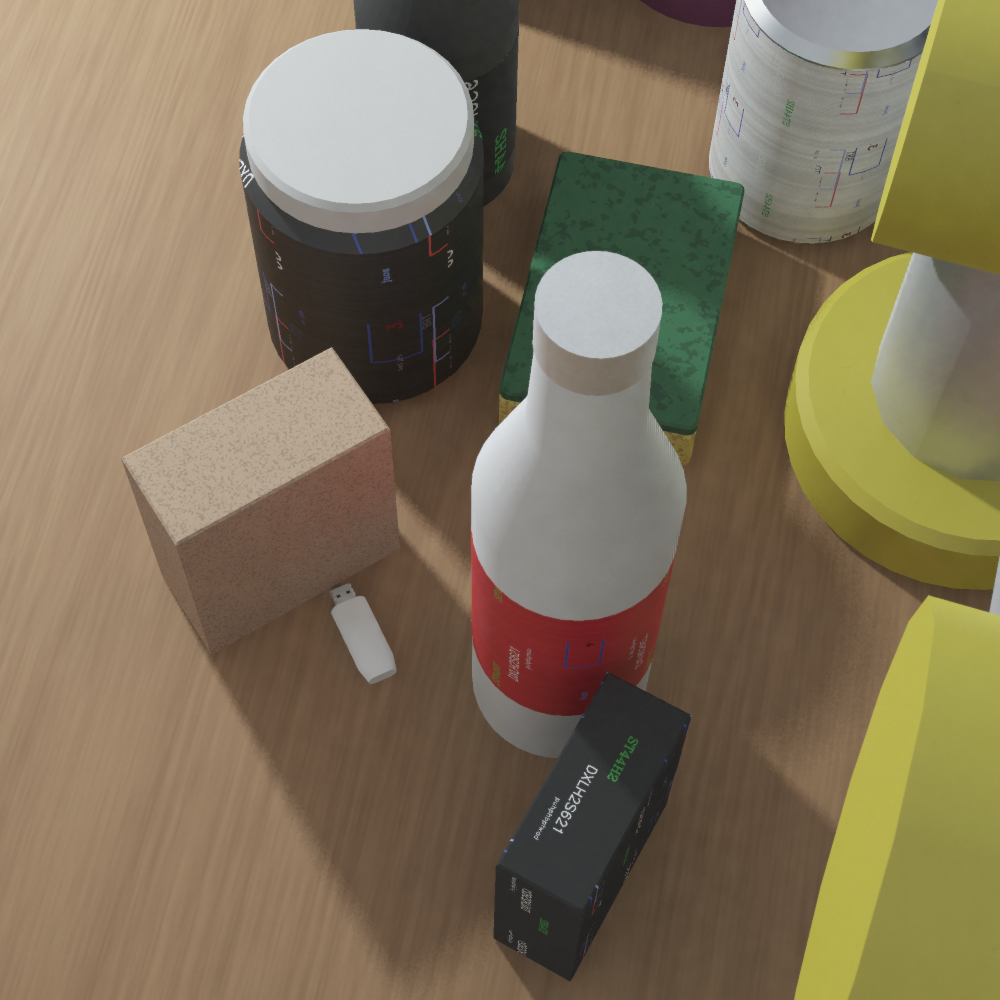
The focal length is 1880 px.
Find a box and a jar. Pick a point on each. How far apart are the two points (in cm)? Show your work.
Box: pixel (587, 825), depth ≈ 53.5 cm
Jar: pixel (367, 208), depth ≈ 58.8 cm
Difference in the image plane ≈ 19.6 cm
Depth difference = 58.8 - 53.5 = 5.3 cm
Straight-line distance = sqrt(difference in the image plane^2 + depth difference^2) = sqrt(19.6^2 + 5.3^2) = 20.3 cm
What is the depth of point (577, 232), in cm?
69.5
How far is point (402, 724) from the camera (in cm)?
63.7
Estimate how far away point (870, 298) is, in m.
0.676
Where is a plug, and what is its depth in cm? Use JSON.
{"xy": [362, 634], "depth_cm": 64.4}
